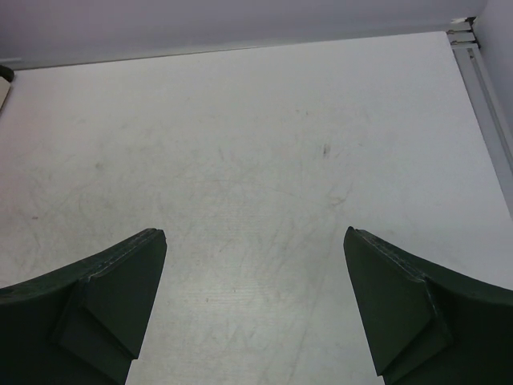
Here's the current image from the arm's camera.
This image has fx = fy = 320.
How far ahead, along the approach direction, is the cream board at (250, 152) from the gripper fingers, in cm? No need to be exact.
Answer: roughly 30 centimetres
